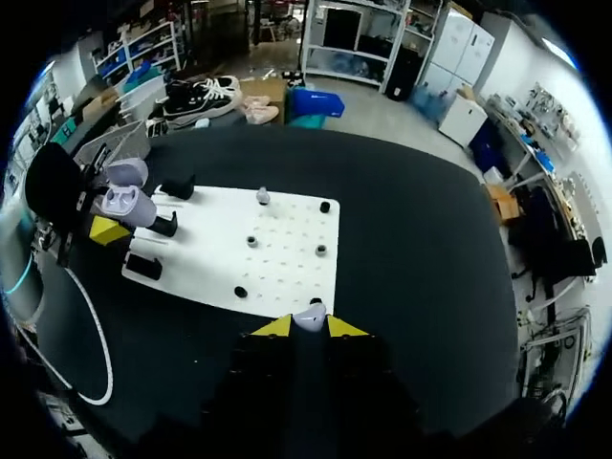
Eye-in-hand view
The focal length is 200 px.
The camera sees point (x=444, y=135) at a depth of 1.901 metres.
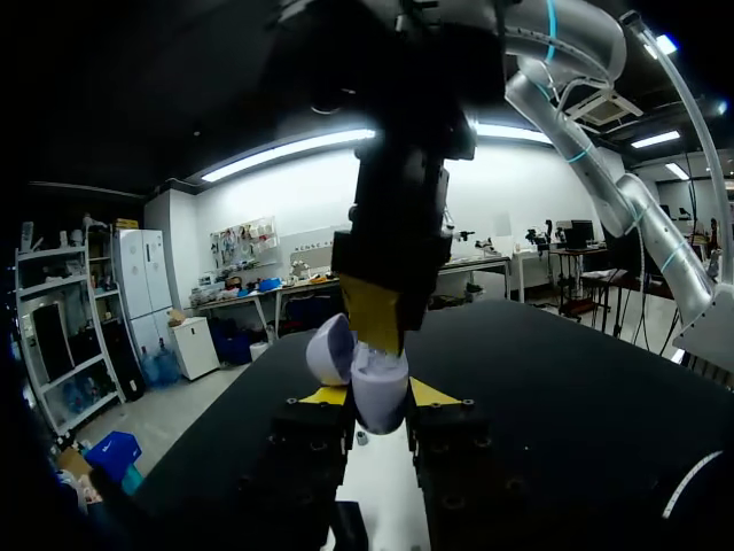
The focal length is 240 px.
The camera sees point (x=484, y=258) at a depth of 2.310 metres.
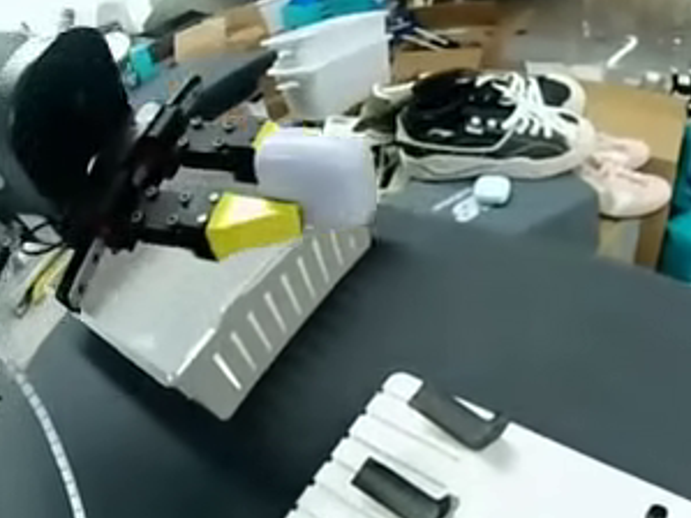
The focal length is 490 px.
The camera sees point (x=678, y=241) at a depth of 0.957 metres.
